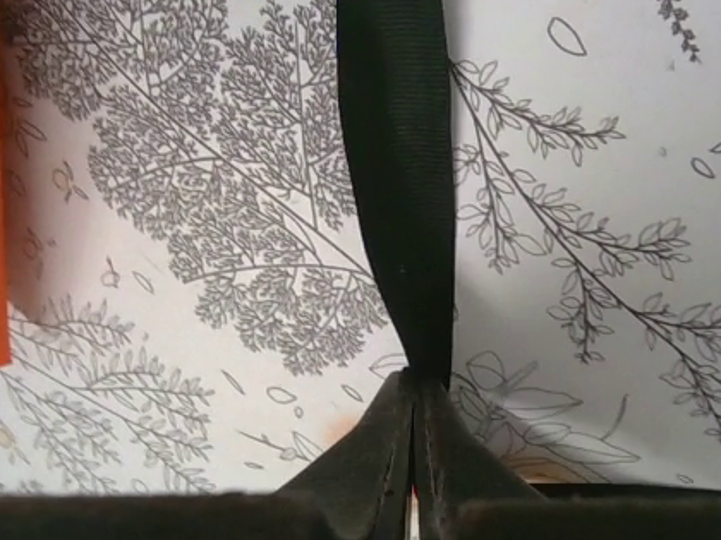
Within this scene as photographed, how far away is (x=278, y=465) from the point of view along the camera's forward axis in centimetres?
18.9

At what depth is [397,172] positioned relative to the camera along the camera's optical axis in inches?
5.56

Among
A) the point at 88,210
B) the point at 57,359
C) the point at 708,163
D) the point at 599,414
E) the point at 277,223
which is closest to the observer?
the point at 708,163

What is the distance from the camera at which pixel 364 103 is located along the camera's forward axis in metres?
0.14

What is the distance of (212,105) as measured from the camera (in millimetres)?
161

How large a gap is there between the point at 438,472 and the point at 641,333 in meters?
0.06

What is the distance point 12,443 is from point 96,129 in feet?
0.43

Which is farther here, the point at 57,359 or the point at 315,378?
the point at 57,359

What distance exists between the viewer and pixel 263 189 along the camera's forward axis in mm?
162

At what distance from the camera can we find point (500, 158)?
0.13m

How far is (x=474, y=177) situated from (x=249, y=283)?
0.07 m

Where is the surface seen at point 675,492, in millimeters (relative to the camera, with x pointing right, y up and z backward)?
(68, -48, -137)

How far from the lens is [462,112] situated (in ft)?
0.44

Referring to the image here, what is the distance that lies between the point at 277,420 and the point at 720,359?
4.41 inches

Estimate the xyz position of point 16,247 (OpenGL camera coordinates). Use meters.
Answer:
(-0.102, 0.006, -0.210)

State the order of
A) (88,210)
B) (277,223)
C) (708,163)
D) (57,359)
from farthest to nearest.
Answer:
(57,359)
(88,210)
(277,223)
(708,163)

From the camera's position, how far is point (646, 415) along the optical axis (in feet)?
0.44

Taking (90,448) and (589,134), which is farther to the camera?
(90,448)

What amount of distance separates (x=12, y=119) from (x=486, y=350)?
142mm

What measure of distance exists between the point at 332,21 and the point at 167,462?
14.1 cm

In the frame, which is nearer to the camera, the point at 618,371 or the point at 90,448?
the point at 618,371

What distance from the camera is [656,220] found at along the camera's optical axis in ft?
0.40

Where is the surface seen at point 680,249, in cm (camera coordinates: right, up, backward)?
(6.0, 0.4, -12.2)
